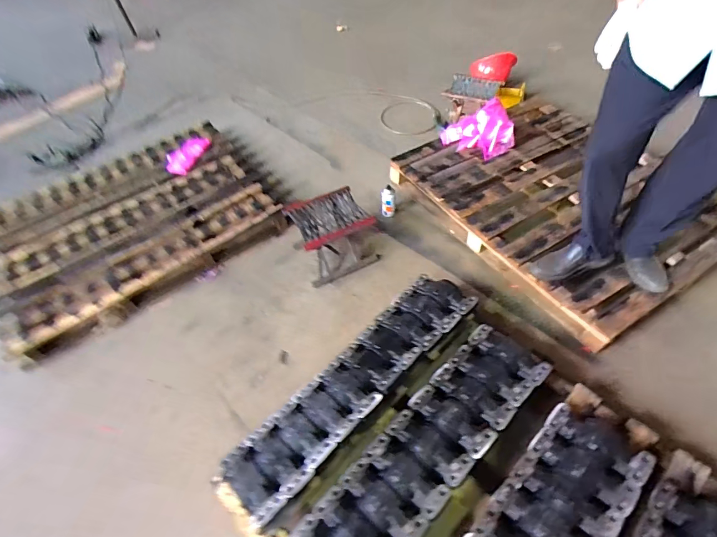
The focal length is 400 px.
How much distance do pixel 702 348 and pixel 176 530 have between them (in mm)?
1701

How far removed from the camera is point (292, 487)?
95.7 cm

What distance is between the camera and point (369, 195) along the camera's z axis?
2.020 m

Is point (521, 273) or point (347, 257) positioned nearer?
point (521, 273)

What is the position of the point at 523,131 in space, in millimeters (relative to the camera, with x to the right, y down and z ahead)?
(832, -689, 2003)

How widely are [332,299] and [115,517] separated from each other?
0.970m

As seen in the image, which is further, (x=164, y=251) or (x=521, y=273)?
(x=164, y=251)

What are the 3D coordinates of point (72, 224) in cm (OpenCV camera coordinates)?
(-136.8, -21.1, 190.0)

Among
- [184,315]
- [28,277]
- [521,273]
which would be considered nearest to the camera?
[521,273]

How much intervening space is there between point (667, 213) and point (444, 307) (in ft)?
2.388

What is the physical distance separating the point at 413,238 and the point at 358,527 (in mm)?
1230

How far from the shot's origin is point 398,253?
165.1 centimetres

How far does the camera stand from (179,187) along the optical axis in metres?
2.006

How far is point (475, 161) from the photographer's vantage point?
1876 millimetres

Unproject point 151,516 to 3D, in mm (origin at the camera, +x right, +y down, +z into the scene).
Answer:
(-639, 766, 1229)

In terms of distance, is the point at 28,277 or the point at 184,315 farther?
the point at 28,277

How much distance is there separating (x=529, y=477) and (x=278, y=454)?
628 millimetres

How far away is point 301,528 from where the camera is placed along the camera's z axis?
0.943m

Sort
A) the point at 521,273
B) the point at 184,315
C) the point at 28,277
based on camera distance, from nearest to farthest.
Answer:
the point at 521,273, the point at 184,315, the point at 28,277

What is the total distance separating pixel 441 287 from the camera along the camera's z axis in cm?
124.8

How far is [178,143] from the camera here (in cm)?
219.6

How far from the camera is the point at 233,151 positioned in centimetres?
208.7

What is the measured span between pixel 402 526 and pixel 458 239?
1.090 m
